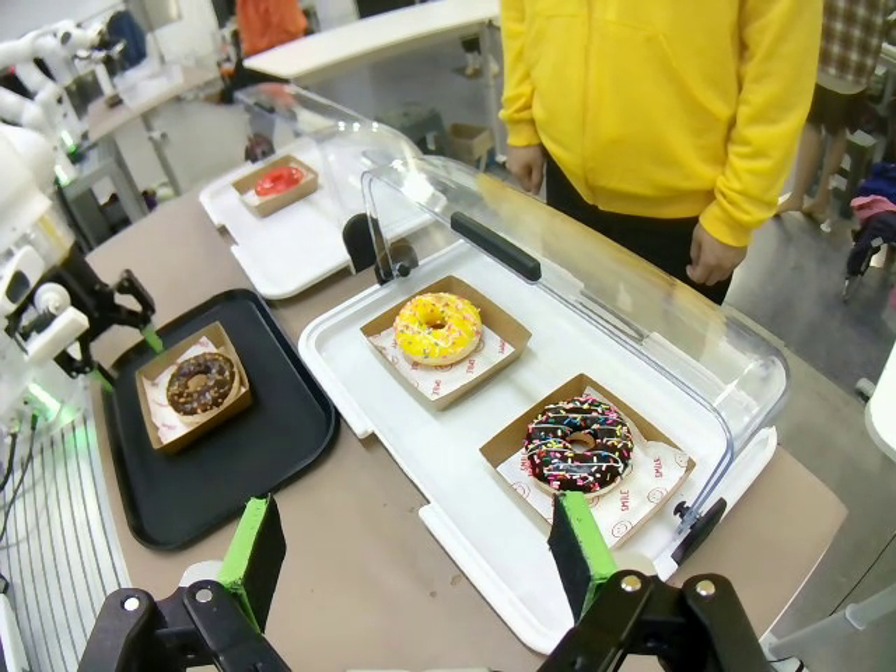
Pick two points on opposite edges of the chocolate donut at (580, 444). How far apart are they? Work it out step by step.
Real size: about 9.3 cm
Edge pixels: (525, 436), (632, 450)
Apparent size = sqrt((632 - 525)^2 + (450 - 436)^2) = 108 px
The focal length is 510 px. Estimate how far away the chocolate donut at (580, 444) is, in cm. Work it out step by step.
Depth = focal length * real size / apparent size = 510 * 9.3 / 108 = 43.9 cm
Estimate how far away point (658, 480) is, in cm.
40.5
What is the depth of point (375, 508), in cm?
44.0
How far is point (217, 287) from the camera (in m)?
0.712
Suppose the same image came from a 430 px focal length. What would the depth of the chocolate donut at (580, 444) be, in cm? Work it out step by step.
Depth = focal length * real size / apparent size = 430 * 9.3 / 108 = 37.0 cm
